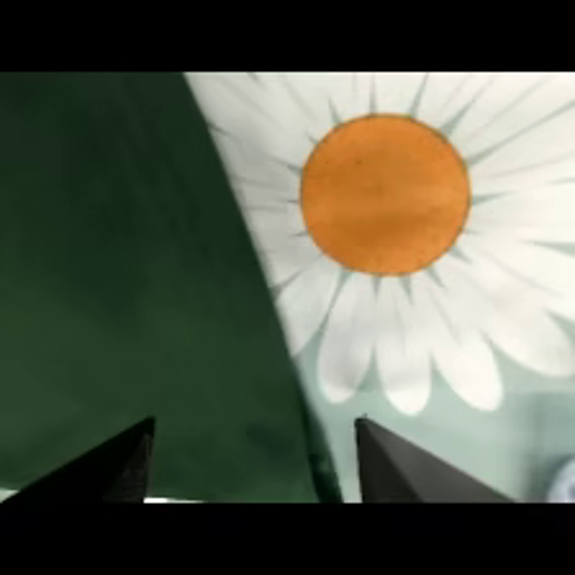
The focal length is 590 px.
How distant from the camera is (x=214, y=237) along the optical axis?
0.159 metres

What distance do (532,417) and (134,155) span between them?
0.126 meters

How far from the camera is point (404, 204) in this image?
5.40 inches

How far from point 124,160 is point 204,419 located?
8.9 centimetres

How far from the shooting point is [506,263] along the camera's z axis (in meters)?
0.137

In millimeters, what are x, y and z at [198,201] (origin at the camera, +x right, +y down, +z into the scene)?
(-13, -31, 154)

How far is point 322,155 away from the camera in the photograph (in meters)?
0.137

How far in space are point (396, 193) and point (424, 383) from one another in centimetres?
5.6

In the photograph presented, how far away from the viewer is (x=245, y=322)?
171mm

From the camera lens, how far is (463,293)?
0.145 meters

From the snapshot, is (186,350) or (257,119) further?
(186,350)

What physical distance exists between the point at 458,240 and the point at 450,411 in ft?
0.173

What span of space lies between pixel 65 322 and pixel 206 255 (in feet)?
0.197

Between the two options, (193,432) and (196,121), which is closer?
(196,121)

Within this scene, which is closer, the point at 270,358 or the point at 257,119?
the point at 257,119

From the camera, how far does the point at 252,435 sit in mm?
195

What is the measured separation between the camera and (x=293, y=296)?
0.161 metres

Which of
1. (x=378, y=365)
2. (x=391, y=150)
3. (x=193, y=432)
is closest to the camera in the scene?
(x=391, y=150)

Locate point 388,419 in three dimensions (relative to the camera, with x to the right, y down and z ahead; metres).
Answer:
(0.041, 0.029, 0.174)

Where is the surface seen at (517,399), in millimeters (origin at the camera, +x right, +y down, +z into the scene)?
(71, 21, 156)

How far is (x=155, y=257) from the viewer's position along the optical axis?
168mm

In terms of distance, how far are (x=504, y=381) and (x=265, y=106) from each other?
0.093 m

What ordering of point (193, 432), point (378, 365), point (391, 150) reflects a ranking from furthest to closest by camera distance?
point (193, 432), point (378, 365), point (391, 150)
